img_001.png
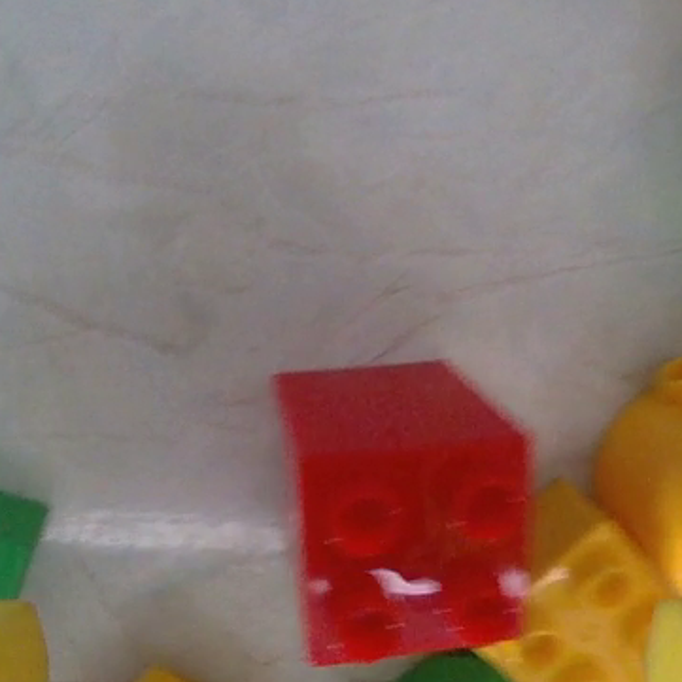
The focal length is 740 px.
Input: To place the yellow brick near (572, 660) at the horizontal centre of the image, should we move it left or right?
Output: left
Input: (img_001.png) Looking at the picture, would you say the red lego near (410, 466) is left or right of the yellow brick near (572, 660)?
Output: left
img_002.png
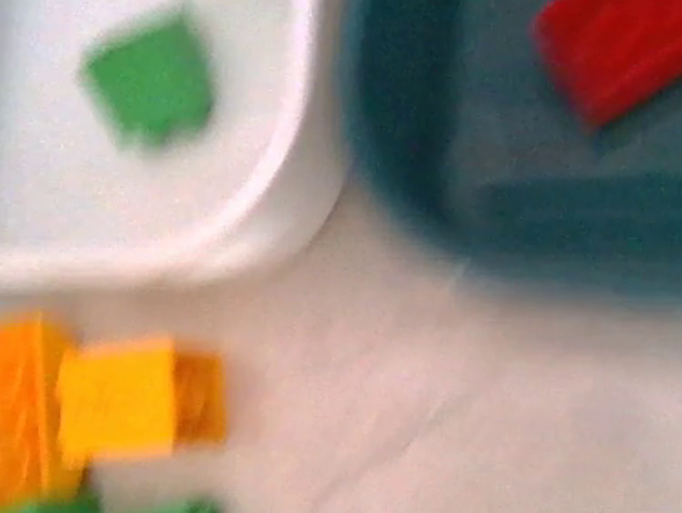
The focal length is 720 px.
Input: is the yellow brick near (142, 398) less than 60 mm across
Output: yes
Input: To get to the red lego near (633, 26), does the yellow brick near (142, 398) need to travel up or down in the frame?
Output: up
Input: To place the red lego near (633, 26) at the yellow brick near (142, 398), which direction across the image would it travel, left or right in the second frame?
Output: left
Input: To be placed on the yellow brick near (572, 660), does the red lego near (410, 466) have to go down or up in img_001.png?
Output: down
